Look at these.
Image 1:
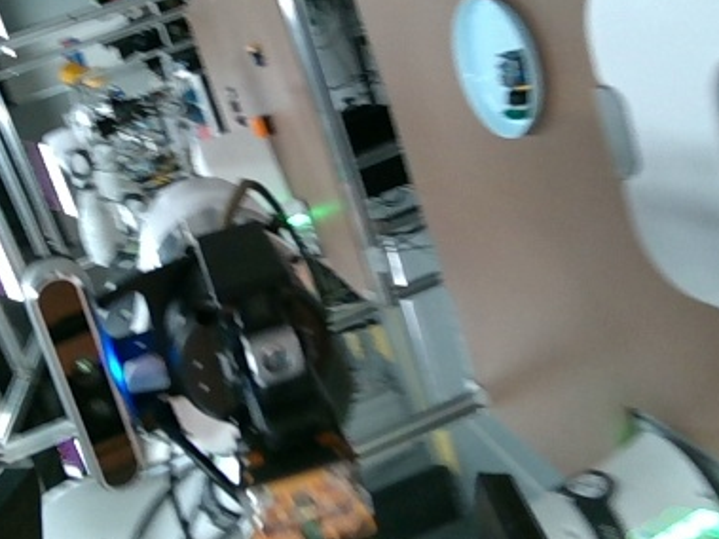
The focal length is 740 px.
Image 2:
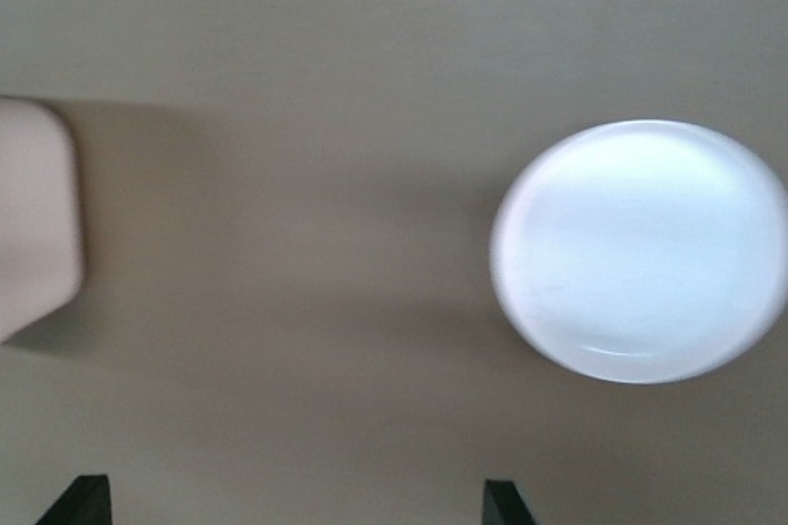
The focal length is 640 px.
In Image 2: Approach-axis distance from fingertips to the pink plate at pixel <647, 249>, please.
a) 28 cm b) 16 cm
a)
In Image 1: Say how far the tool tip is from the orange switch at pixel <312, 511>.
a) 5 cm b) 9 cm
b)
